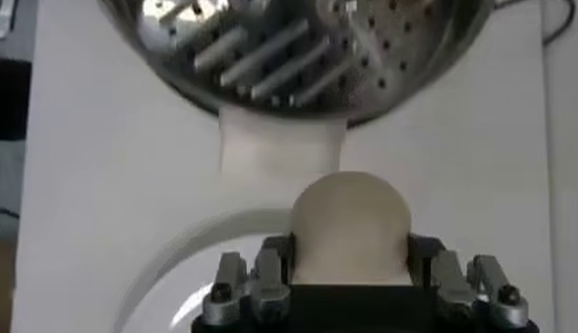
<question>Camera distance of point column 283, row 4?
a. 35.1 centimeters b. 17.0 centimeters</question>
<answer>a</answer>
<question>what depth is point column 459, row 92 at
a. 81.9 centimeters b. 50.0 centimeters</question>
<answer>b</answer>
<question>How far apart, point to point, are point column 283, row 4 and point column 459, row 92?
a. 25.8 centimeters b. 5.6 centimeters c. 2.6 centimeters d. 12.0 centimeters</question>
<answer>a</answer>
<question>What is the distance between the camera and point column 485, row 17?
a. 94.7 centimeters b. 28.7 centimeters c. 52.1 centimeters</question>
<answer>b</answer>
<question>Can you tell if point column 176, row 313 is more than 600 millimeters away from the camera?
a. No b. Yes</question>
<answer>a</answer>
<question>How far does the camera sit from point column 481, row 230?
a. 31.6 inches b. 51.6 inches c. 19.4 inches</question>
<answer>c</answer>
